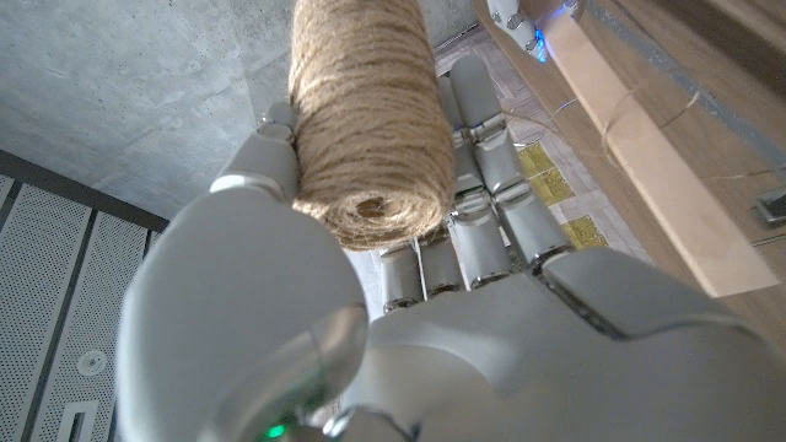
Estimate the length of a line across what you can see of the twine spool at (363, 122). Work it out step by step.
Real span ≈ 5.1 cm
Endpoints: (297, 126), (445, 119)
Span in the image = sqrt((445 - 297)^2 + (126 - 119)^2) = 148 px
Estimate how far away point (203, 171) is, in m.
1.141
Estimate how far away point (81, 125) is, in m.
0.886
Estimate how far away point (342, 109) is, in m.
0.087
